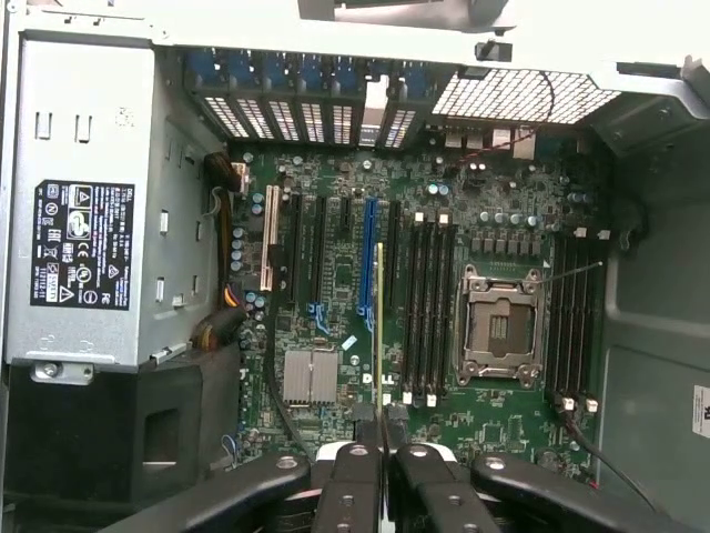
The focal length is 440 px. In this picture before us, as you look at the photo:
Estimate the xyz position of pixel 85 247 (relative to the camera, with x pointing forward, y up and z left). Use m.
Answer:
(0.221, 0.013, 0.137)

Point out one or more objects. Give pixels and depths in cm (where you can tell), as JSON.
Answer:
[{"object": "processor socket", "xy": [496, 322], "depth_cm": 37.2}, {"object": "ram", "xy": [377, 322]}, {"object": "boxed power supply", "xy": [83, 210], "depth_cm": 22.0}]

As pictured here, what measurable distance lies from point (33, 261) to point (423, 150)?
0.287 meters

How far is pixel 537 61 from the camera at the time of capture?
0.223 m

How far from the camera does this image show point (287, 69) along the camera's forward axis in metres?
0.254

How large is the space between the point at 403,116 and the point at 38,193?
21.4 centimetres

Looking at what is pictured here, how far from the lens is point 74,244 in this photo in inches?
8.68

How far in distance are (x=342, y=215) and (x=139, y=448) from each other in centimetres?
22.0

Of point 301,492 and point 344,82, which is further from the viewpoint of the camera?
point 344,82

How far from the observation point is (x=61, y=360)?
8.70 inches

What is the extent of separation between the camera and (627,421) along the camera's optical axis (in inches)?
13.45

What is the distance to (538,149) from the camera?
372 mm

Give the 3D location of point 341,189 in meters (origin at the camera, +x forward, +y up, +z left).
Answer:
(0.371, 0.070, 0.011)

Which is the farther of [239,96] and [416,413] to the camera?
[416,413]

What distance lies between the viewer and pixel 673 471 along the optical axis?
29.1 cm

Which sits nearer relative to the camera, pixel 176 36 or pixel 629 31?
pixel 176 36

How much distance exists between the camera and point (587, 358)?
37.5cm

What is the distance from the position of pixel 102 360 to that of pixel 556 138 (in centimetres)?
36.5
